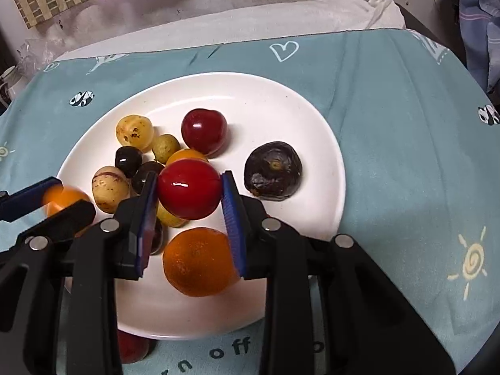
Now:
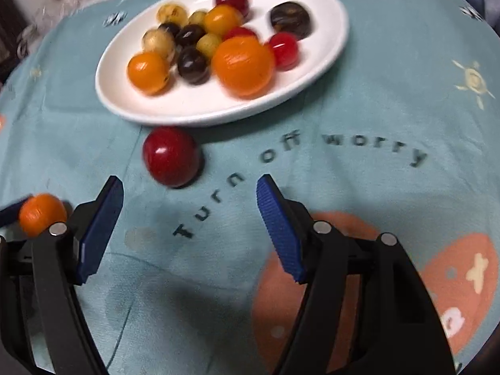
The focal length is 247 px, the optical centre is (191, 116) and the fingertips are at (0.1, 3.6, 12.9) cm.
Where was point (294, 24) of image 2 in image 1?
[277, 185]
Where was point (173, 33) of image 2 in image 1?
[130, 171]
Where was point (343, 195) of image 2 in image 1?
out of view
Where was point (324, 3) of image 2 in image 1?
[321, 143]
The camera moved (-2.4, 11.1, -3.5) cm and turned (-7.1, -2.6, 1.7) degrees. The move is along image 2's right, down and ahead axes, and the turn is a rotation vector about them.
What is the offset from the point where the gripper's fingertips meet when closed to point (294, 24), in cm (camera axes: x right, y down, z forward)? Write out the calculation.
Same point in image 1: (277, 185)
Lens distortion: too large to triangulate
Estimated depth ≈ 19.7 cm
Right of the camera ≈ 9.2 cm
Down from the camera ≈ -8.2 cm
Offset = (right, down, depth) − fingertips = (9.2, -8.2, 19.7) − (0.1, 3.6, 12.9) = (9.1, -11.8, 6.8) cm
Between the fingers? no
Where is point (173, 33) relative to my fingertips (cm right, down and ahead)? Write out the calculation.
Same point in image 1: (130, 171)
Lens distortion: small
Without the rotation = (130, 171) rotated by (7.1, 2.6, -1.7) degrees = (144, 141)
Shift in y = 141 − 33 = 108 px
Pixels from centre = 141 − 116 = 25 px
Depth = (focal length × move down − pixels from centre × move ahead) ÷ shift = (247 × 11.1 − 25 × (-3.5)) ÷ 108 = (2741.7 − (-87.5)) ÷ 108 = 2829.2 ÷ 108 = 26.2 cm
Right of the camera ≈ -2.0 cm
Down from the camera ≈ -9.1 cm
Offset = (right, down, depth) − fingertips = (-2.0, -9.1, 26.2) − (0.1, 3.6, 12.9) = (-2.1, -12.7, 13.3) cm
Between the fingers? no
